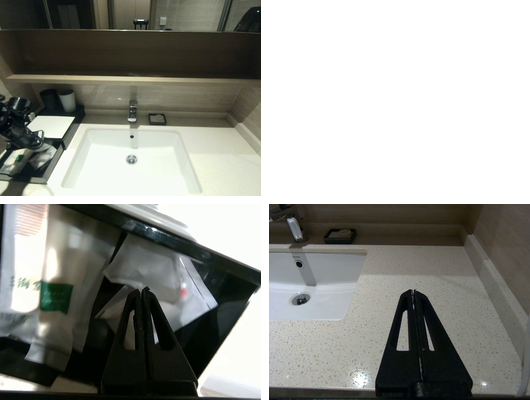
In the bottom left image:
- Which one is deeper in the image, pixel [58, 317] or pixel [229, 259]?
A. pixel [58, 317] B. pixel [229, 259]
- A. pixel [58, 317]
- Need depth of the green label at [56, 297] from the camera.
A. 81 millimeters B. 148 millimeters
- B. 148 millimeters
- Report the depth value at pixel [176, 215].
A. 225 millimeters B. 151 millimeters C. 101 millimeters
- C. 101 millimeters
